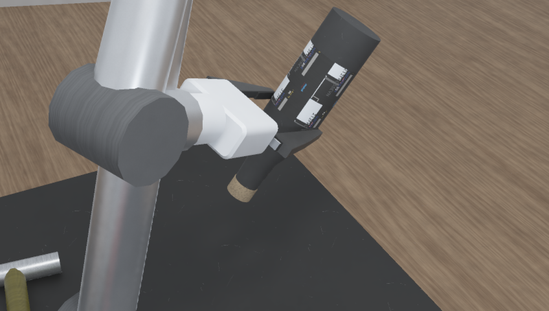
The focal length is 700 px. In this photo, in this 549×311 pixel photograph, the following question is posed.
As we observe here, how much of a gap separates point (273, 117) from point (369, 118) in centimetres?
170.5

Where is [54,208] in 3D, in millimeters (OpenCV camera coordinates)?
(-309, 74, 980)

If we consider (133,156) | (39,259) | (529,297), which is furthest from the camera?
(529,297)

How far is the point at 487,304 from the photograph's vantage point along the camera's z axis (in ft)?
5.675

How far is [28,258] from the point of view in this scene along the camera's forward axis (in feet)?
2.839

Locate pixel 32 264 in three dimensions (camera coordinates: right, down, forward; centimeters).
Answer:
(-29.8, 13.4, 85.6)

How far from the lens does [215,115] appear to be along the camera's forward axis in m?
0.566

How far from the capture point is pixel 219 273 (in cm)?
89.0

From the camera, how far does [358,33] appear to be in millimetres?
686

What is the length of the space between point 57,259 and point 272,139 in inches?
14.95

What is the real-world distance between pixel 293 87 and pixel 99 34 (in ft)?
7.511

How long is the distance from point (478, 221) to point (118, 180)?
1.610 m

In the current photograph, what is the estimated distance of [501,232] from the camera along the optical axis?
1.947m

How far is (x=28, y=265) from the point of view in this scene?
33.62 inches

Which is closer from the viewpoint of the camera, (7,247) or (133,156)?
(133,156)

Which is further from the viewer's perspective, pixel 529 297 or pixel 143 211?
pixel 529 297

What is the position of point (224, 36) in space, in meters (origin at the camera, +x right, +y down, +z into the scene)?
(-0.204, -0.489, 2.870)

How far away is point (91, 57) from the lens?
268.2 centimetres

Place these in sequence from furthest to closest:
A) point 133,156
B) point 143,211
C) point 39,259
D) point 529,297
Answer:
1. point 529,297
2. point 39,259
3. point 143,211
4. point 133,156

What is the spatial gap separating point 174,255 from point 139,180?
1.489 ft

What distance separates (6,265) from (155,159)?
46.4cm

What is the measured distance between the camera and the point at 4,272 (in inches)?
33.25
